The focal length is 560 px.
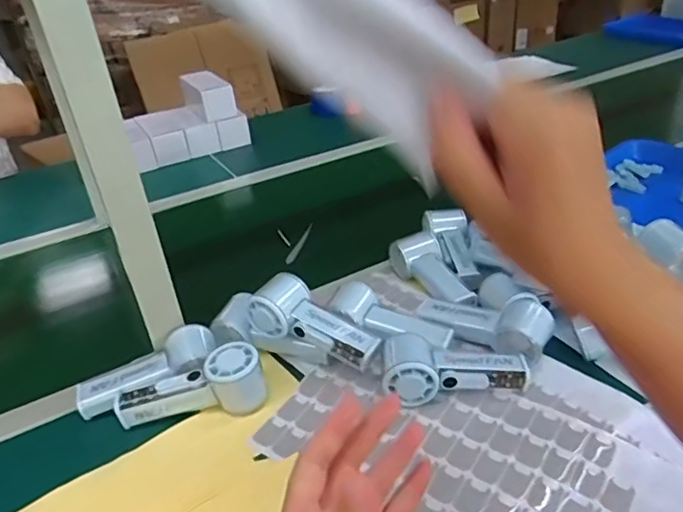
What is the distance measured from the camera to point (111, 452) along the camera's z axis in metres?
0.603

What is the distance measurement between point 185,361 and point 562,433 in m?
0.404

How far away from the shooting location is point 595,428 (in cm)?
54.6

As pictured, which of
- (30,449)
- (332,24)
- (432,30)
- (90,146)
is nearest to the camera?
(432,30)

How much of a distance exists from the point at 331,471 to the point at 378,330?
1.136 ft

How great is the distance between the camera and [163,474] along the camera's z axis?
0.569 meters

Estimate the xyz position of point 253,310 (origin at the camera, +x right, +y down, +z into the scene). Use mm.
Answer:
(-99, 61, 639)

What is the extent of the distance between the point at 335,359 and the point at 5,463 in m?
0.353

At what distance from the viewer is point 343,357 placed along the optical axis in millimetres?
616

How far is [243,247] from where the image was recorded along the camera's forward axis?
1.023m

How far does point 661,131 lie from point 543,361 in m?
2.146

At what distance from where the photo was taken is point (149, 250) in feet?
2.006

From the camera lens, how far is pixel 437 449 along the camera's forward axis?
541 mm

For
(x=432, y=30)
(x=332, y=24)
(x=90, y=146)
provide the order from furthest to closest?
(x=90, y=146) > (x=332, y=24) > (x=432, y=30)

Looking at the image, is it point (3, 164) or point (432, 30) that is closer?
point (432, 30)

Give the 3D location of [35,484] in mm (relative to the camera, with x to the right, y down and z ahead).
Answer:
(-303, 227, 568)

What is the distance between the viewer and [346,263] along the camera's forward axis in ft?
3.310

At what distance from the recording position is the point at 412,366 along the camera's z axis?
0.567m

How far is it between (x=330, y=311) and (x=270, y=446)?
0.538 ft

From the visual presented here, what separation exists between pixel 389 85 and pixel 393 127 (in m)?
0.018

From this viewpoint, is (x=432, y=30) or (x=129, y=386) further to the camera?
(x=129, y=386)

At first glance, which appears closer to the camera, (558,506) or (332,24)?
(332,24)

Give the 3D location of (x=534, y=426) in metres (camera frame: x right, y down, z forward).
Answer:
(0.192, 0.170, 0.554)
